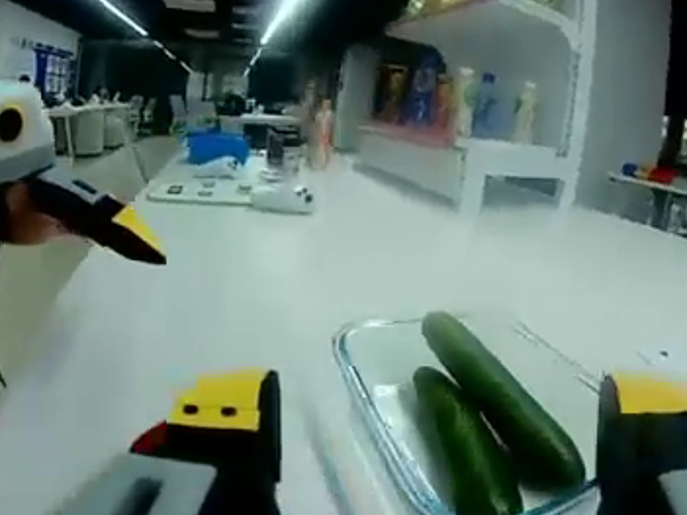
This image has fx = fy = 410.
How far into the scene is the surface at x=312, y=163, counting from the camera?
Around 136.4 cm
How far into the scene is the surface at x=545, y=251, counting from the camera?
Around 67.4 cm
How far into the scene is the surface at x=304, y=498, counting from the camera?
Around 21.3 cm
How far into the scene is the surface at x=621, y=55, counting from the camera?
Around 225.5 cm
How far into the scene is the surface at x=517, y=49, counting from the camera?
Around 106.7 cm
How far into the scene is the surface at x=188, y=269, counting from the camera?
Around 50.9 cm
